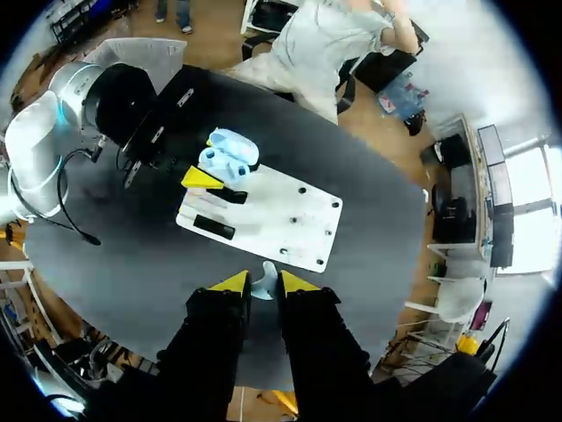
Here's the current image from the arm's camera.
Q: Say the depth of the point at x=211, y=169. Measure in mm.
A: 160
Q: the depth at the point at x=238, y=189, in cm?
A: 32.7
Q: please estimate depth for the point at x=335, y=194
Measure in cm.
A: 39.7
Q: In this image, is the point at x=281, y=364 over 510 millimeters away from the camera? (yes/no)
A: No
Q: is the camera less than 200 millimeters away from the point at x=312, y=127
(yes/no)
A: No
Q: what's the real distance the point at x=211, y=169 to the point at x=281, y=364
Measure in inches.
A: 16.6
